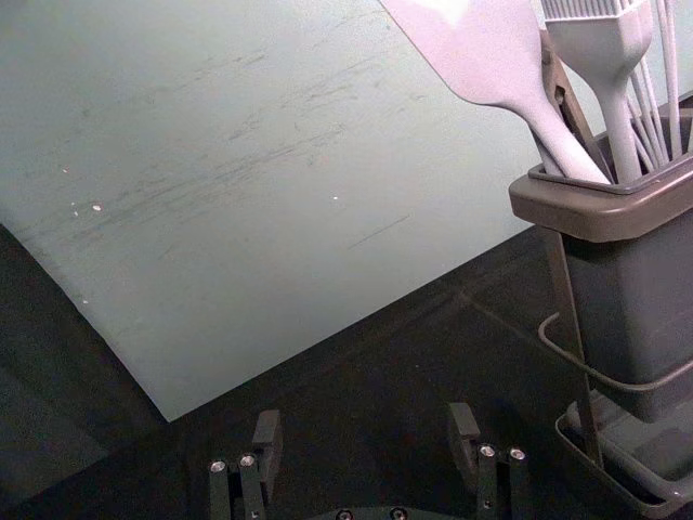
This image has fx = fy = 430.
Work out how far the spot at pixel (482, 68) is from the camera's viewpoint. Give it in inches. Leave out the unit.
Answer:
7.7
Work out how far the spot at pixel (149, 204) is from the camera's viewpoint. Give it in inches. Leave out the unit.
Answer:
24.5
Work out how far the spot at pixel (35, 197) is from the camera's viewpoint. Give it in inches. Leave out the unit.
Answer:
22.7
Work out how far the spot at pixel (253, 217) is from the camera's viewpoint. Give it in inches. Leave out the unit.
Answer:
26.6
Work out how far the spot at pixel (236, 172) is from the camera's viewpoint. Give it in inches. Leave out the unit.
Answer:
25.5
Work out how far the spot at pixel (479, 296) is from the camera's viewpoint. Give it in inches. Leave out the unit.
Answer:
20.7
